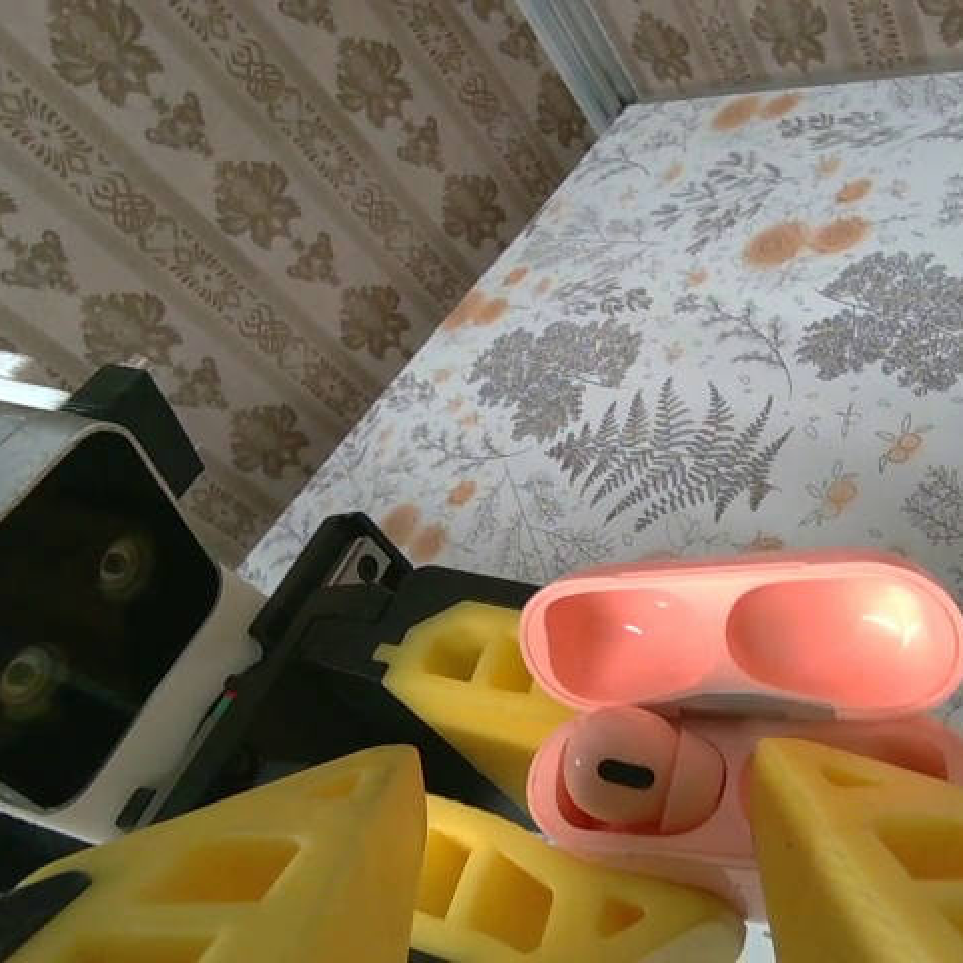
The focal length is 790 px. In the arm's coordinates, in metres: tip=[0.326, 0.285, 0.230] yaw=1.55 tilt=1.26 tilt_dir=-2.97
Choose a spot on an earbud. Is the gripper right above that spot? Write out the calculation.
Earbud: at (638, 773)
Spot straight below the gripper: (629, 806)
Error right in the image ≈ 0.003 m
Error up in the image ≈ 0.003 m
Image right, in the arm's axes = (cos(yaw), sin(yaw)) = (cos(1.55), sin(1.55)) = (0.021, 1.000)
Image up, in the arm's axes = (-sin(yaw), cos(yaw)) = (-1.000, 0.021)
Move = error right × image right + error up × image up = 0.003 × (0.021, 1.000) + 0.003 × (-1.000, 0.021) = (-0.003, 0.003) m
Goal = tip + move = (0.326, 0.285) + (-0.003, 0.003) = (0.323, 0.288) m
Length of the move = √((-0.003)² + 0.003²) = 0.004 m
Lined up (within 0.02 m)? 0.004 < 0.02, so yes
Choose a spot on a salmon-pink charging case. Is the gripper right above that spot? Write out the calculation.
Salmon-pink charging case: at (825, 647)
Spot straight below the gripper: (629, 806)
Error right in the image ≈ 0.029 m
Error up in the image ≈ 0.016 m
Image right, in the arm's axes = (cos(yaw), sin(yaw)) = (cos(1.55), sin(1.55)) = (0.021, 1.000)
Image up, in the arm's axes = (-sin(yaw), cos(yaw)) = (-1.000, 0.021)
Move = error right × image right + error up × image up = 0.029 × (0.021, 1.000) + 0.016 × (-1.000, 0.021) = (-0.015, 0.029) m
Goal = tip + move = (0.326, 0.285) + (-0.015, 0.029) = (0.311, 0.314) m
Length of the move = √((-0.015)² + 0.029²) = 0.033 m
Lined up (within 0.02 m)? 0.033 ≥ 0.02, so no
